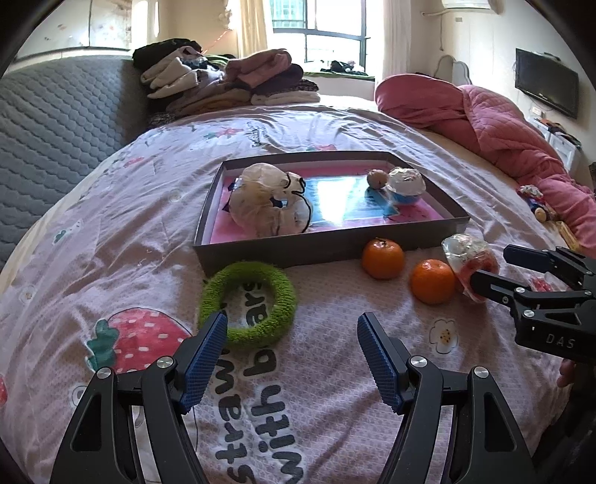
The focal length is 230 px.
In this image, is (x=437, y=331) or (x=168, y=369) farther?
(x=437, y=331)

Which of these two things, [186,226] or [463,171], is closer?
[186,226]

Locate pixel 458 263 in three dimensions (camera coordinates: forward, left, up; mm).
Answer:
(163, -142, -7)

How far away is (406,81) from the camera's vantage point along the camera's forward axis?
0.651 m

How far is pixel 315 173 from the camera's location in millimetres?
356

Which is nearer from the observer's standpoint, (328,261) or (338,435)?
(338,435)

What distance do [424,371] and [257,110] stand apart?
0.950 metres

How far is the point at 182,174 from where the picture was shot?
378 mm

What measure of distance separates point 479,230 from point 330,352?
0.268 metres

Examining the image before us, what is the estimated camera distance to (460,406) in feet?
0.182

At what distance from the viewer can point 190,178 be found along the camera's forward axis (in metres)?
0.352

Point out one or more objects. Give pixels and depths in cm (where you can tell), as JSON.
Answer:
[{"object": "green fuzzy ring", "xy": [248, 302]}, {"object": "bed", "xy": [335, 127], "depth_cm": 57.5}, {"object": "red quilt", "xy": [514, 123]}, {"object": "plastic-wrapped blue ball", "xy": [406, 186], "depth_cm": 24.2}, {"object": "shallow grey box", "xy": [283, 251], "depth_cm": 19.8}, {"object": "drawstring pouch", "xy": [270, 203], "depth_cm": 22.4}]

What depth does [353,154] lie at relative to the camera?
37.4 centimetres

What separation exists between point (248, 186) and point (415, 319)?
0.627 feet

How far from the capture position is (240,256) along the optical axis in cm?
19.5

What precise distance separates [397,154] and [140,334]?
55.5 centimetres

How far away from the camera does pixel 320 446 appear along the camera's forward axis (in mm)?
101

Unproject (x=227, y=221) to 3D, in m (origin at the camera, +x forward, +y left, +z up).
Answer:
(0.260, 0.079, 0.040)
